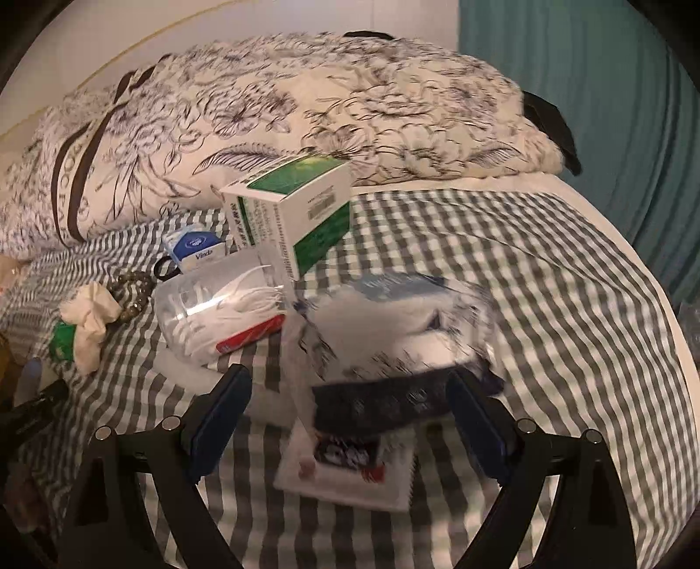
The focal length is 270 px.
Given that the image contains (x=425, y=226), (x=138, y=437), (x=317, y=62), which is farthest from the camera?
(x=317, y=62)

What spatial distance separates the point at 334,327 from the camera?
11.4cm

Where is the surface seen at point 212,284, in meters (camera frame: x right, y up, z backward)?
(-0.090, 0.006, -0.161)

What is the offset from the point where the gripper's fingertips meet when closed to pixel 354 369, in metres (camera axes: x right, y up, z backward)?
(0.001, -0.001, -0.001)

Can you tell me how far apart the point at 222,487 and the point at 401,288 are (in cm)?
14.8

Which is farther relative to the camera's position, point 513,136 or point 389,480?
point 513,136

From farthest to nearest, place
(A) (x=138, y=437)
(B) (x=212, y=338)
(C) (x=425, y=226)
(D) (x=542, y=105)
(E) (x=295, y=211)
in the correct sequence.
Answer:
(D) (x=542, y=105), (C) (x=425, y=226), (E) (x=295, y=211), (B) (x=212, y=338), (A) (x=138, y=437)

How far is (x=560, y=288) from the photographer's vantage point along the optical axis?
0.600 feet

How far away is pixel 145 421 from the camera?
0.131 meters

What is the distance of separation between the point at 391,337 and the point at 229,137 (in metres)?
0.318

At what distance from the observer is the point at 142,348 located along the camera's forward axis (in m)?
0.175

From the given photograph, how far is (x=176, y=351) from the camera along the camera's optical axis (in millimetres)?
147

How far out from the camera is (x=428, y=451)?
0.414ft

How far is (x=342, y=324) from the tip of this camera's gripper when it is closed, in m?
0.029

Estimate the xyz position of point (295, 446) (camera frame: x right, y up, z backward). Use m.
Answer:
(-0.027, -0.075, -0.116)

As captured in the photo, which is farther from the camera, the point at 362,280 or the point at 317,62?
the point at 317,62

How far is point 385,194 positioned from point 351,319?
0.225 m

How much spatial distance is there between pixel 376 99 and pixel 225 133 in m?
0.209

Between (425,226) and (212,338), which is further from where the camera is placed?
(425,226)

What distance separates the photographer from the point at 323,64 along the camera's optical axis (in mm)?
324

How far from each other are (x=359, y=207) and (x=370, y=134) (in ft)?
0.361

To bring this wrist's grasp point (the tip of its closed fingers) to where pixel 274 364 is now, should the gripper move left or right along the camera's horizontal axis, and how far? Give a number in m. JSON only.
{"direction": "left", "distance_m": 0.051}

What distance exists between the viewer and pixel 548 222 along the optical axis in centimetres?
24.3

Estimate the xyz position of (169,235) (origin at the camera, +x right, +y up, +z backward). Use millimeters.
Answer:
(-200, 65, -246)

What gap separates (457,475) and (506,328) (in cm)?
11.2

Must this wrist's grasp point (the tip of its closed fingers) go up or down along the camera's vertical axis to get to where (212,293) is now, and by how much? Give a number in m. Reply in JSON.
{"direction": "up", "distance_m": 0.037}

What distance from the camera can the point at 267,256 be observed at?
0.179m
